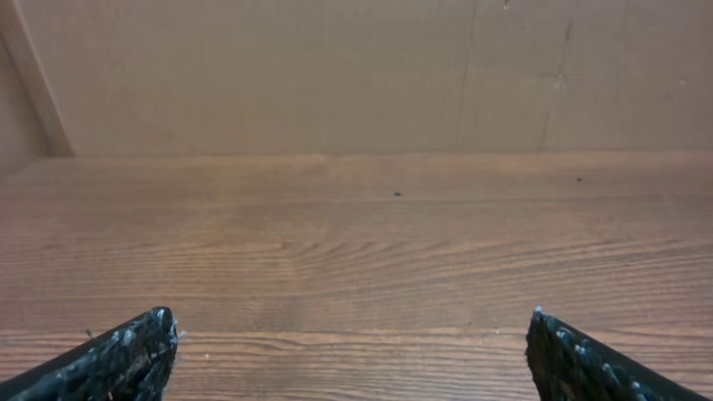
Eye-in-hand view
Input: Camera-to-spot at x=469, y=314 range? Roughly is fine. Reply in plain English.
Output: Measured from the camera, the spot at x=469, y=314 is 31cm away.
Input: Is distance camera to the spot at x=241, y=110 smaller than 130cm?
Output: yes
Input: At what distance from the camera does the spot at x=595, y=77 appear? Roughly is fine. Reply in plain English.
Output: From the lens, the spot at x=595, y=77 is about 56cm away.
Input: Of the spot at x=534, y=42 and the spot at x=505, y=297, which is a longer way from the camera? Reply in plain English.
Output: Of the spot at x=534, y=42 and the spot at x=505, y=297, the one farther from the camera is the spot at x=534, y=42.
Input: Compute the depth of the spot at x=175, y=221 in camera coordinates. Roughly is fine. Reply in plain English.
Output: The range from the camera to the spot at x=175, y=221 is 45cm.
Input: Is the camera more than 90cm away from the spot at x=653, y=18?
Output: no
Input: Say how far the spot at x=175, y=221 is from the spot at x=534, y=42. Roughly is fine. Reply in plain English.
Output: A straight line from the spot at x=175, y=221 to the spot at x=534, y=42 would be 56cm long.
